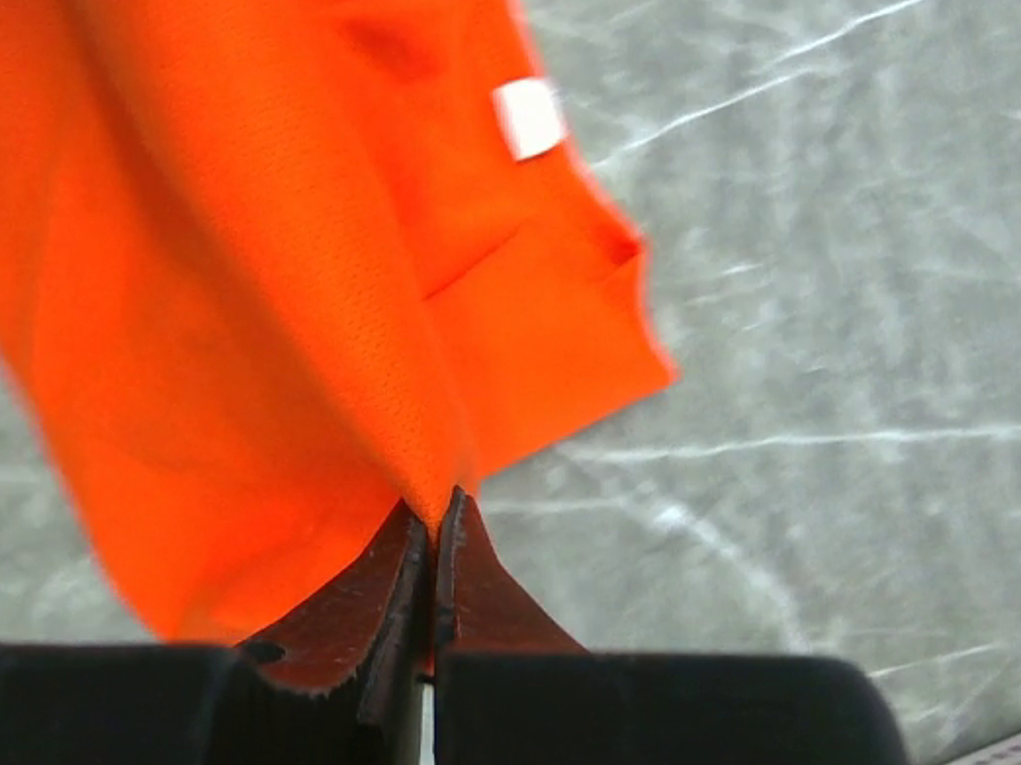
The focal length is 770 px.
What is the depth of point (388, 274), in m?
0.15
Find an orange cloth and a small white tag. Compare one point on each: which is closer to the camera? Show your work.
Orange cloth: pixel (282, 294), depth: about 14.7 cm
Small white tag: pixel (525, 102), depth: about 27.8 cm
Depths: 14.7 < 27.8
Closer: orange cloth
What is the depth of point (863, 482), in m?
0.35
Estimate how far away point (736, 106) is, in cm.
30.9
